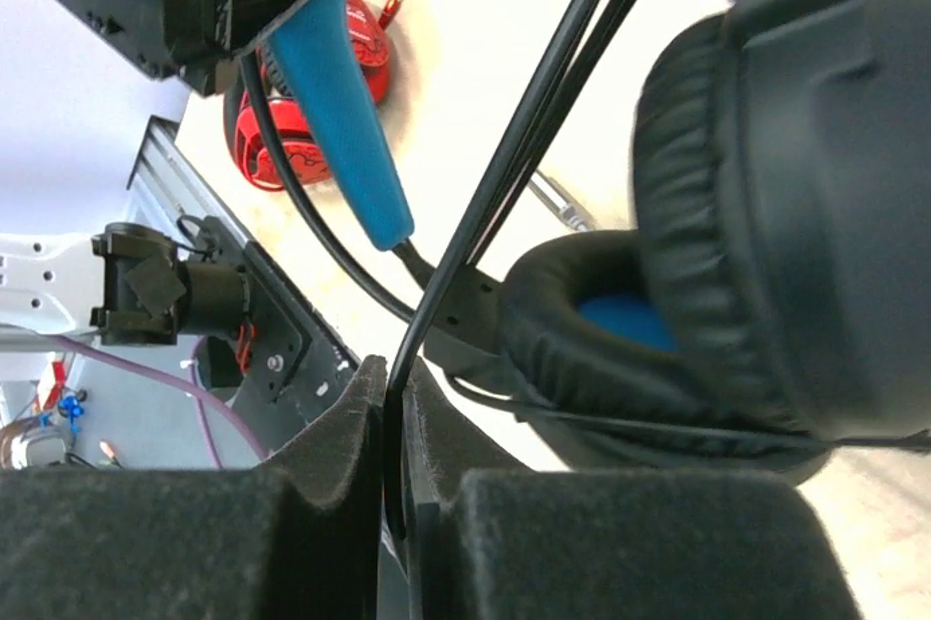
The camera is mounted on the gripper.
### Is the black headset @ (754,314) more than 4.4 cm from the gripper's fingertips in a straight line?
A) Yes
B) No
A)

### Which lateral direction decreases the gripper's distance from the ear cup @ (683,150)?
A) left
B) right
B)

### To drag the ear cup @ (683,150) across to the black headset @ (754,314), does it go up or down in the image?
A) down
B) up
A)

